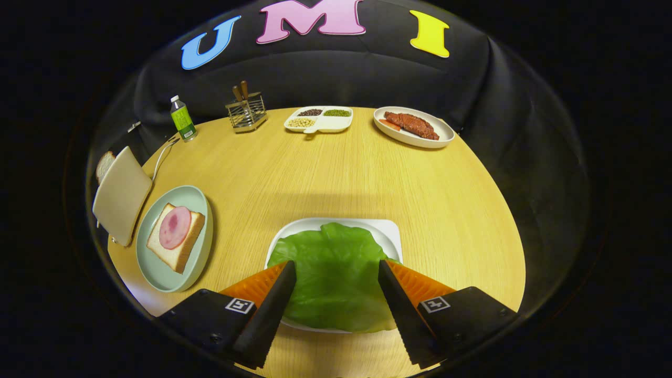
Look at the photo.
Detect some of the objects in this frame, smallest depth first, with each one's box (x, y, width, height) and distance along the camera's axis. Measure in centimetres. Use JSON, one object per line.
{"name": "green lettuce leaf", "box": [268, 223, 128, 109], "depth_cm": 14.0}
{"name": "white plate", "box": [265, 218, 138, 115], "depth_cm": 18.2}
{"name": "white plate", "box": [373, 106, 82, 43], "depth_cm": 34.0}
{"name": "cooked meat", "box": [384, 112, 55, 28], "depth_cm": 34.4}
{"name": "metal wire rack", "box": [226, 92, 42, 41], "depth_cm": 36.1}
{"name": "white divided dish", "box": [284, 106, 69, 28], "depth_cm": 36.7}

